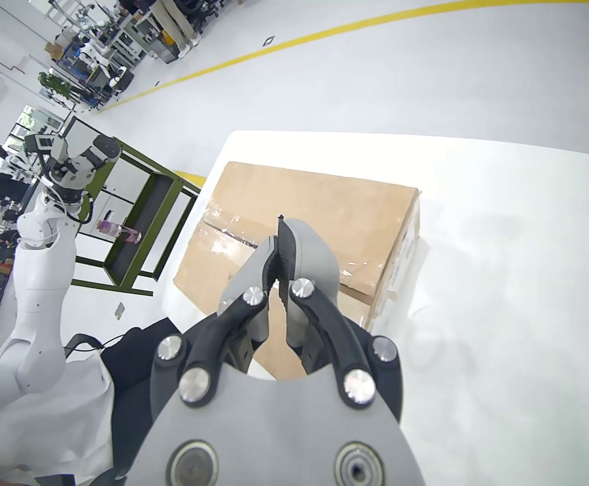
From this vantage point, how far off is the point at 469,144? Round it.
0.34 meters

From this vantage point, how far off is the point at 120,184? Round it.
1.46 meters

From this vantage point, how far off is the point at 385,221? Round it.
0.22 meters

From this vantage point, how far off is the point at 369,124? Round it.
1.23 meters

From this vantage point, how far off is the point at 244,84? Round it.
2.08 meters

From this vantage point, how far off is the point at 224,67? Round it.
2.43 meters

